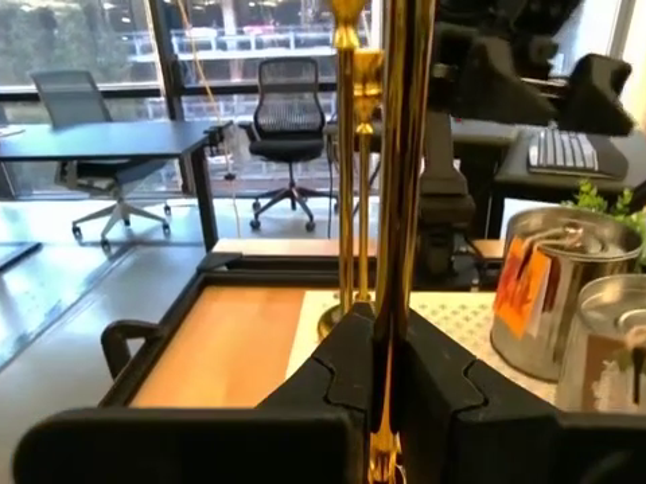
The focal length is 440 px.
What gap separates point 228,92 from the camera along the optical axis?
3293mm

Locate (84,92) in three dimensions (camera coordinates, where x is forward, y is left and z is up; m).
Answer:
(2.983, 1.612, 1.014)

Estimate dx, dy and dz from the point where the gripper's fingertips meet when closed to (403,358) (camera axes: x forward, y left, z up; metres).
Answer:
(-0.027, -0.002, -0.002)

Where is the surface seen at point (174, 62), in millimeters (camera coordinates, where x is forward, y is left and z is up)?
(3242, 1093, 1323)

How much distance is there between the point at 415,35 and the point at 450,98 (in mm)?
292

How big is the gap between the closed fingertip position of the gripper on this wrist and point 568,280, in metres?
0.176

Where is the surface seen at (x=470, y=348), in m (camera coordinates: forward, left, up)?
(0.307, -0.106, -0.077)

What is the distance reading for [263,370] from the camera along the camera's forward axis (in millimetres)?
521

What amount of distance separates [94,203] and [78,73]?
104.6 cm

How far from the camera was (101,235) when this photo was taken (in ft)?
9.822

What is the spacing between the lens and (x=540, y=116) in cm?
29.6

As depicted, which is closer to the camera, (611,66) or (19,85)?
(611,66)

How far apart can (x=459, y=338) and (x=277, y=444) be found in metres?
0.307

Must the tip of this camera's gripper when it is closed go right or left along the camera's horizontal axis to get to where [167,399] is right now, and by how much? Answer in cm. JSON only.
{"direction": "left", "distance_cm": 18.5}

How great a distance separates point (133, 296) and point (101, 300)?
0.170m

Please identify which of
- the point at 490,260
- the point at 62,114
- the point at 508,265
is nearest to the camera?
the point at 508,265

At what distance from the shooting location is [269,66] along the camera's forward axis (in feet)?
10.122

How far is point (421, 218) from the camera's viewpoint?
2.026 feet

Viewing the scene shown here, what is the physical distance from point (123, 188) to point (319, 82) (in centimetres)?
153.0

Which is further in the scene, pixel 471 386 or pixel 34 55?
pixel 34 55

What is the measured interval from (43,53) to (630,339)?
4.087 m

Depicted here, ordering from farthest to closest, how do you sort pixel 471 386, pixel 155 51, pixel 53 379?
pixel 155 51, pixel 53 379, pixel 471 386

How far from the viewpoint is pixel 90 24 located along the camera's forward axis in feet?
10.432

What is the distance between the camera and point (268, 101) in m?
3.117

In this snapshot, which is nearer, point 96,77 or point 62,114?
point 62,114

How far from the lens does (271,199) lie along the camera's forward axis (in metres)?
3.153

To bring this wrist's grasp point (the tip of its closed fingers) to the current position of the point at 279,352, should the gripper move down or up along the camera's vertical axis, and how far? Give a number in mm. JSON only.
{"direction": "down", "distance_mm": 119}
